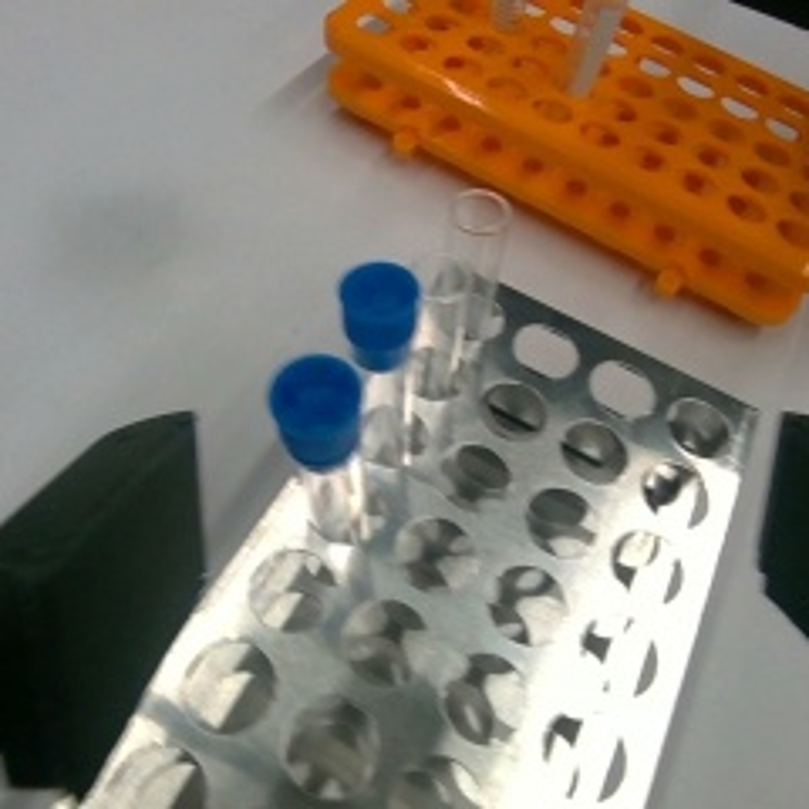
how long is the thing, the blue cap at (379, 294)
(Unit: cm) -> 2.1 cm.
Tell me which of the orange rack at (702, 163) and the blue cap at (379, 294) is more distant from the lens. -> The orange rack.
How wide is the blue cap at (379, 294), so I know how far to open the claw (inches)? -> 0.5 in.
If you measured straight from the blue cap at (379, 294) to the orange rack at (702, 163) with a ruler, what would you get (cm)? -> 23.6 cm.
